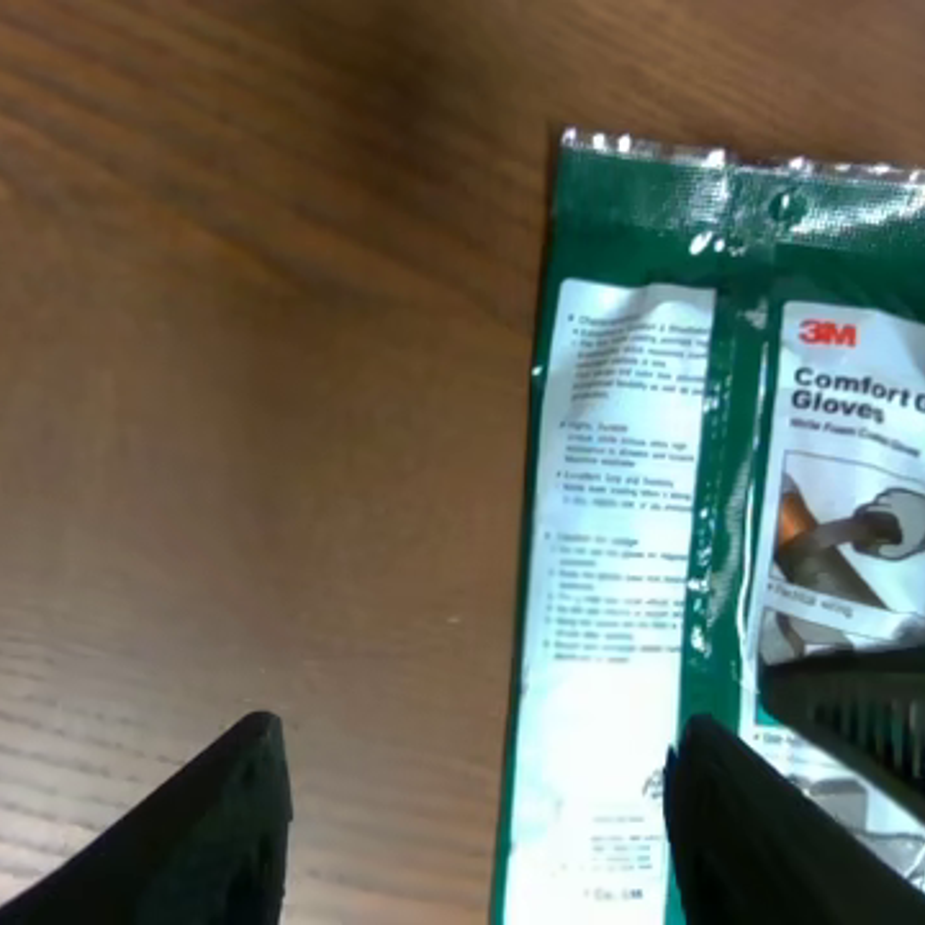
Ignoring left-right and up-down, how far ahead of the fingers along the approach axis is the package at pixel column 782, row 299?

0.205 m

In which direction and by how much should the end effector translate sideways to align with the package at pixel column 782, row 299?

0.104 m right

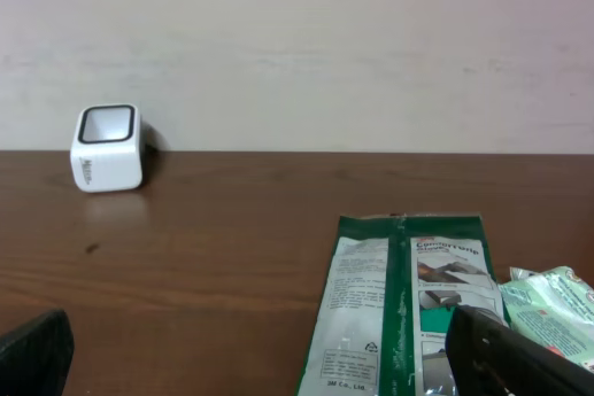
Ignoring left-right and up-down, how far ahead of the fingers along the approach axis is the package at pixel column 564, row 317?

0.148 m

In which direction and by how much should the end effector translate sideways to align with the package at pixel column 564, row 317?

0.234 m right

